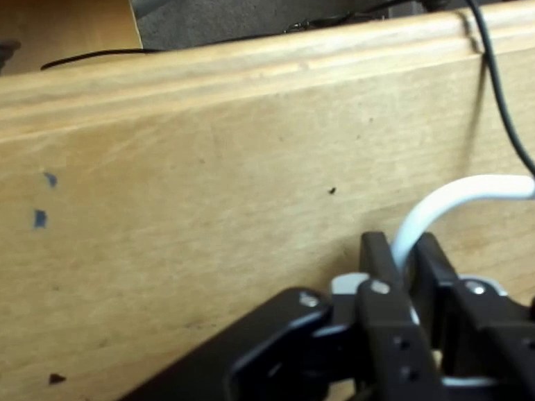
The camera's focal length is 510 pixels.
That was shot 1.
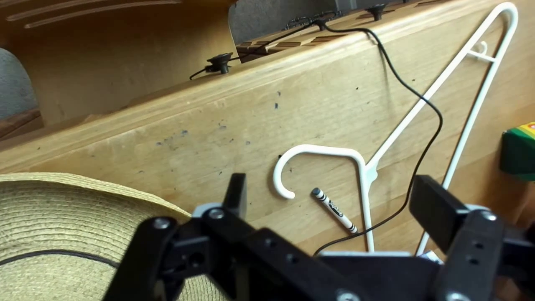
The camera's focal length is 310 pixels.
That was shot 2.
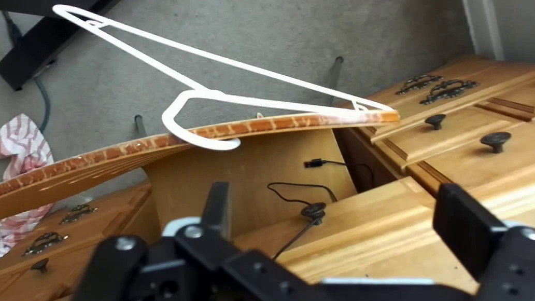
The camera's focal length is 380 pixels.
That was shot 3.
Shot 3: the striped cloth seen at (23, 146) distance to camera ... 106 cm
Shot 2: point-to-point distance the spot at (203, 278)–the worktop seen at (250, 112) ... 17 cm
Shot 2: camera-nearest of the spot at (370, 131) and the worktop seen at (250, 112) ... The worktop seen at (250, 112)
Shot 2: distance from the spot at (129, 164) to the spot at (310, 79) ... 18 cm
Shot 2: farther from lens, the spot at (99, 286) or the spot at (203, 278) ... The spot at (203, 278)
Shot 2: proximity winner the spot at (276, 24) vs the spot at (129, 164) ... The spot at (129, 164)
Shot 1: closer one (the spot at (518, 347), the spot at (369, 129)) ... The spot at (518, 347)
